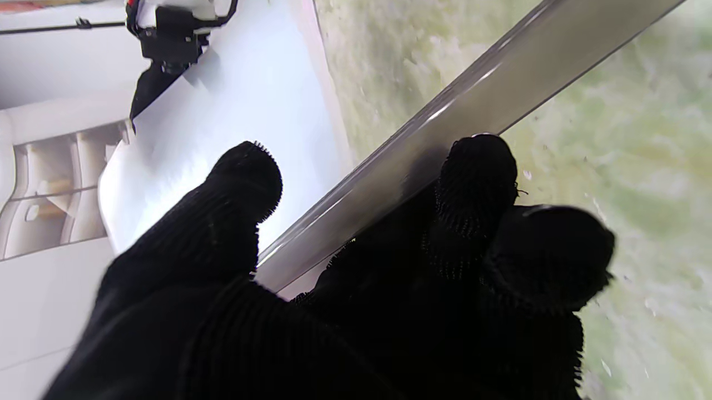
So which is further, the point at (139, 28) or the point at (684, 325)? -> the point at (139, 28)
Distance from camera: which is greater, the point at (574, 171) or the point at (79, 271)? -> the point at (79, 271)
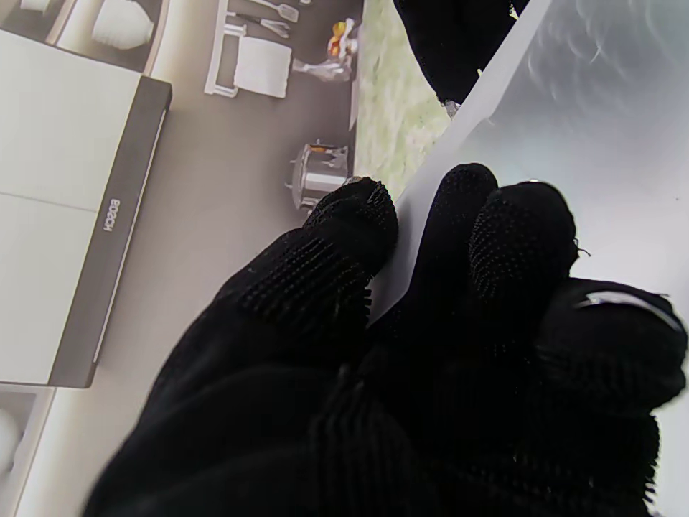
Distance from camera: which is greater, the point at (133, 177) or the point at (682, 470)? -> the point at (133, 177)
